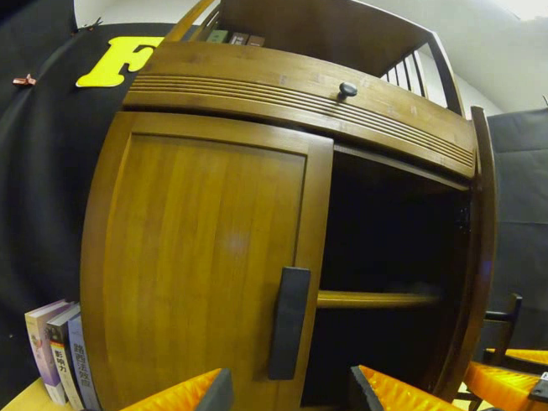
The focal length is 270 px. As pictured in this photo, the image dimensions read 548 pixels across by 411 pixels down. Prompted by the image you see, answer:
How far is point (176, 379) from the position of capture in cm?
24.3

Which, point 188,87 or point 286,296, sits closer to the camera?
point 286,296

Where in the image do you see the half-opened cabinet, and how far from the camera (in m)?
(293, 98), 0.333 m

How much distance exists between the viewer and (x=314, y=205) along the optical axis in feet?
1.008

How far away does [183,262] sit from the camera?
0.271 meters

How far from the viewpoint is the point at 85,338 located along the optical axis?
0.722ft

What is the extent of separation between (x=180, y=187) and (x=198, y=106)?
11.7 cm

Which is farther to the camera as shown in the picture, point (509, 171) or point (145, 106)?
point (509, 171)

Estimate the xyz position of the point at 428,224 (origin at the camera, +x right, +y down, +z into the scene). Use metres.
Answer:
(0.318, 0.034, 0.489)

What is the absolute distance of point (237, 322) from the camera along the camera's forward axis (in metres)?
0.270

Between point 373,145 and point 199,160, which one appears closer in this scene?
point 199,160

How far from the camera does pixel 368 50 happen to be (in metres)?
0.682

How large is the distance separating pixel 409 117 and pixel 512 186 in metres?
1.015

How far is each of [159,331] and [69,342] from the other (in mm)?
262

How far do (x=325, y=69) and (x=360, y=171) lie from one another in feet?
0.658

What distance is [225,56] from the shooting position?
329 millimetres

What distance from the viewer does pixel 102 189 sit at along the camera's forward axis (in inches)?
10.09

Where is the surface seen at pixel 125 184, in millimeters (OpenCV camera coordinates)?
(-166, -33, 269)
